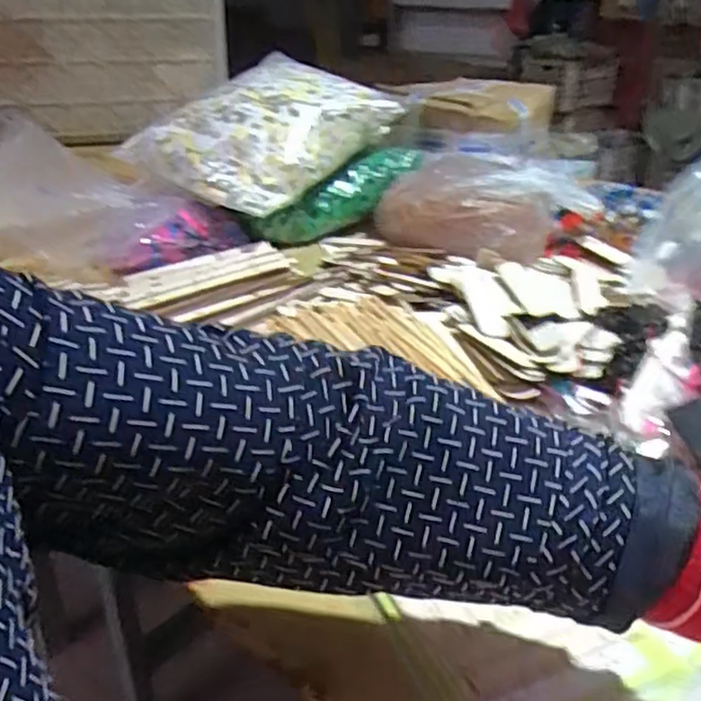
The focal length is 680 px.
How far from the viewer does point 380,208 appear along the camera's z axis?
1.022 meters

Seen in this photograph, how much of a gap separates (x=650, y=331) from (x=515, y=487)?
405 millimetres

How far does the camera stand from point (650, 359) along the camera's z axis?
1.935ft

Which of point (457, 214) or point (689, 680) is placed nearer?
point (689, 680)

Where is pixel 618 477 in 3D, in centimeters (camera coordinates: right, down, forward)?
(12.1, 5.8, 30.9)

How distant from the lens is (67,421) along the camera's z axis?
9.62 inches

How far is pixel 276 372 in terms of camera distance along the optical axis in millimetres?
297

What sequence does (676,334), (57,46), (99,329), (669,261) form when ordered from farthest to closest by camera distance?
1. (57,46)
2. (669,261)
3. (676,334)
4. (99,329)

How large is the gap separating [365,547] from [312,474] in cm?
4.3

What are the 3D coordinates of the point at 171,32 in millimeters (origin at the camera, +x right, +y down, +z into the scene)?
(-399, -706, 1517)

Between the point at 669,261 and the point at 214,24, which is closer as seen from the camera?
the point at 669,261

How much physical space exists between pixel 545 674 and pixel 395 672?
86 mm

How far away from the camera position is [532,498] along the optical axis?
30.6 centimetres

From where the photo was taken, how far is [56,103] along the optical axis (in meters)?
1.619

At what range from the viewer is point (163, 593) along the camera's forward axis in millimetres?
1011

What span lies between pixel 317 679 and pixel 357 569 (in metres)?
0.126

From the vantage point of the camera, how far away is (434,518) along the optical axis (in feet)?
0.998

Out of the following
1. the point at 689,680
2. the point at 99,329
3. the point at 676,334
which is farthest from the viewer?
the point at 676,334

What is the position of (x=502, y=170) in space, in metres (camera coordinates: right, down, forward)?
(0.217, -0.257, 0.973)

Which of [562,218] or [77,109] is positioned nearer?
[562,218]

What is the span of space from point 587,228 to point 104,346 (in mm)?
928

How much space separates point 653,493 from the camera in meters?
0.308

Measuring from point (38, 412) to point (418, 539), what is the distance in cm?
16.6
